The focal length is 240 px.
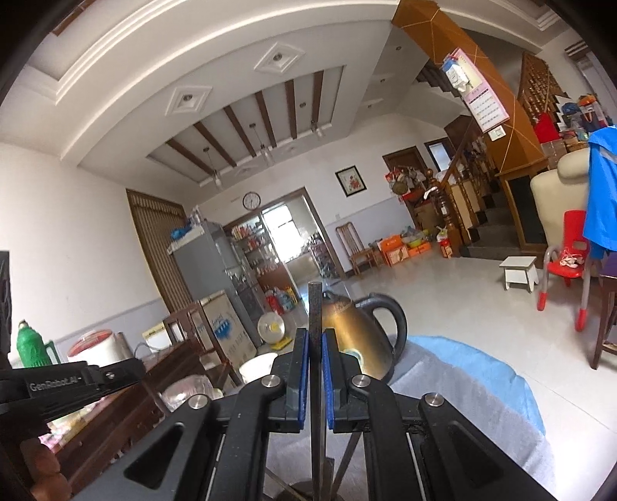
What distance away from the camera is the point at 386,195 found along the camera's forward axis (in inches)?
181.89

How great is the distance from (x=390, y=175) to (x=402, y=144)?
0.866m

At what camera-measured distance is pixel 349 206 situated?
4632 millimetres

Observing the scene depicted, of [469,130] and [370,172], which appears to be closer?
[469,130]

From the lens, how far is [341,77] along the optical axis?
2.308 metres

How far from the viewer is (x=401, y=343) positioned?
48.7cm

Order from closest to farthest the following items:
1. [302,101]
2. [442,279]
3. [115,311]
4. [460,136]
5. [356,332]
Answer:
[356,332] → [115,311] → [442,279] → [302,101] → [460,136]

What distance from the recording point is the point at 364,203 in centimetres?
463.0

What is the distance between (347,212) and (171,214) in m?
3.283

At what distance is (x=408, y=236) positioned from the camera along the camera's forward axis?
166.00 inches

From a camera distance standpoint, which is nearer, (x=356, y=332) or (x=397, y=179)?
(x=356, y=332)

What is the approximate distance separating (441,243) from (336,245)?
2185 mm

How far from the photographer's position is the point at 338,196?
4.611 metres

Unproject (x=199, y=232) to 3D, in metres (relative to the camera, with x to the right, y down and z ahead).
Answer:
(-1.467, -0.515, 2.793)

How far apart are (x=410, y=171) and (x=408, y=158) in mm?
313

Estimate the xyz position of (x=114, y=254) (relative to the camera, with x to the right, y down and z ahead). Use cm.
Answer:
(-194.6, -17.6, 172.5)

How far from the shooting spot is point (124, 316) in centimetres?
158.9
